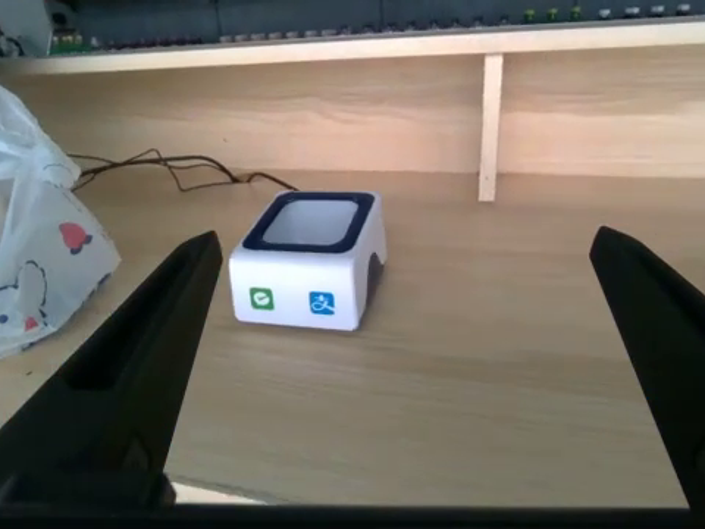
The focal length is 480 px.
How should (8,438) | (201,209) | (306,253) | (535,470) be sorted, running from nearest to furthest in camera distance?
(8,438)
(535,470)
(306,253)
(201,209)

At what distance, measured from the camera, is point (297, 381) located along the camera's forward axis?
318mm

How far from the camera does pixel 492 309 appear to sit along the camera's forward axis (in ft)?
1.211

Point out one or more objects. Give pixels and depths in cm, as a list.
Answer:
- scanner (310,279): 34.4 cm

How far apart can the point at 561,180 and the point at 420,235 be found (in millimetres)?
237

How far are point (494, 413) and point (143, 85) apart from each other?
68.0 centimetres

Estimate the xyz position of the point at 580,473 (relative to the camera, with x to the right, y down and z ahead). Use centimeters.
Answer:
(11.5, 10.6, 23.8)

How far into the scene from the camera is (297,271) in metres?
0.344

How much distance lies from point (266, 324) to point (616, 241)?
11.59 inches

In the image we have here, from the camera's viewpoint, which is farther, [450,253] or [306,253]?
[450,253]

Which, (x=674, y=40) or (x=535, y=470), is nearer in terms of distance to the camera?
(x=535, y=470)

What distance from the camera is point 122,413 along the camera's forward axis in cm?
7.4

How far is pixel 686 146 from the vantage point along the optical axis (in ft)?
1.841

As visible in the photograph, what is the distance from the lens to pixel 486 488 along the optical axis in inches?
9.29

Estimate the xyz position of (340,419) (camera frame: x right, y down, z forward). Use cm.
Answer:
(-0.7, 9.2, 28.6)

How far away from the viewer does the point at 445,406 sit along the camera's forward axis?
0.941ft

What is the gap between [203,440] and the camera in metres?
0.282

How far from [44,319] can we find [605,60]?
1.986ft
